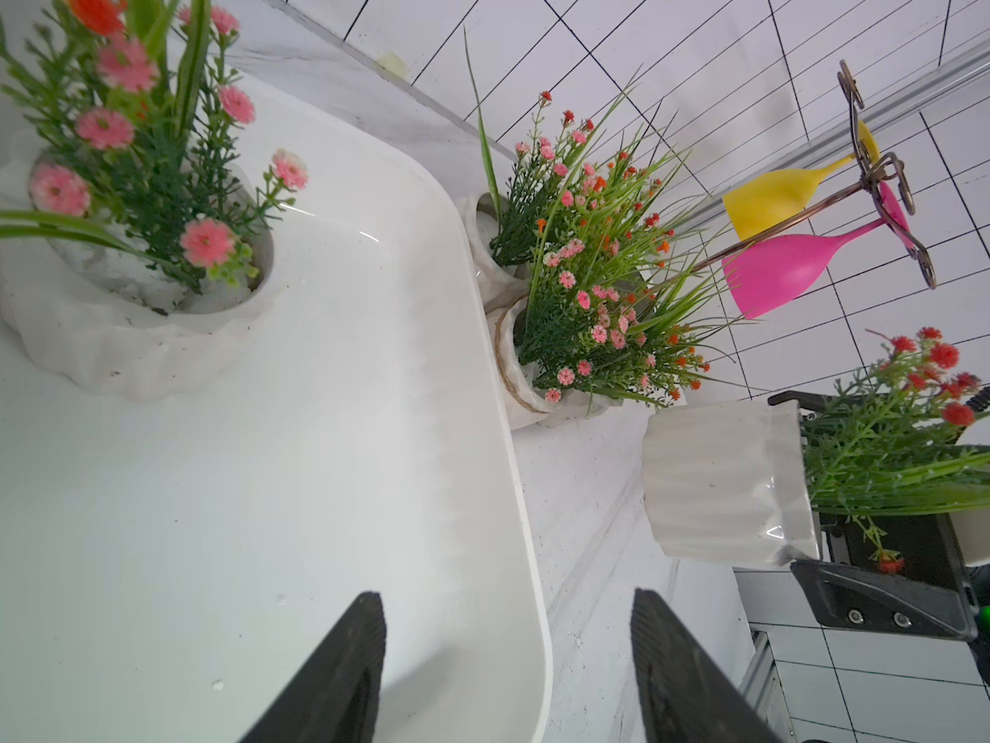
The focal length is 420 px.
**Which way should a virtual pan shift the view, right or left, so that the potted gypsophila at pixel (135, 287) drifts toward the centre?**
left

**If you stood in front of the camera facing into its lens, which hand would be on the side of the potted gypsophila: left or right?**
right

